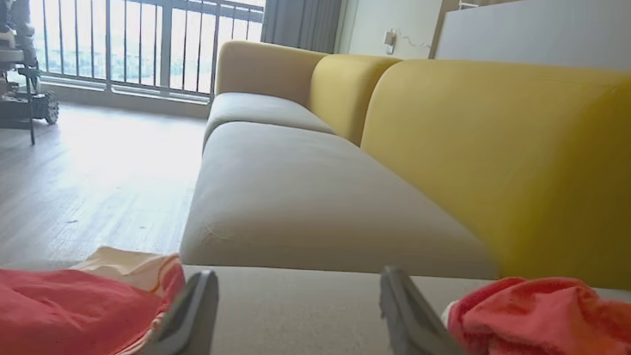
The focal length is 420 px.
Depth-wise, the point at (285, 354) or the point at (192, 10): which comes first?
the point at (285, 354)

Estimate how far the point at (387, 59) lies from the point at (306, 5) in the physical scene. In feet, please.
6.2 feet

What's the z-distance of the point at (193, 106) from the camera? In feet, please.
11.1 feet

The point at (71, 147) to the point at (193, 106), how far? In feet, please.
4.4 feet

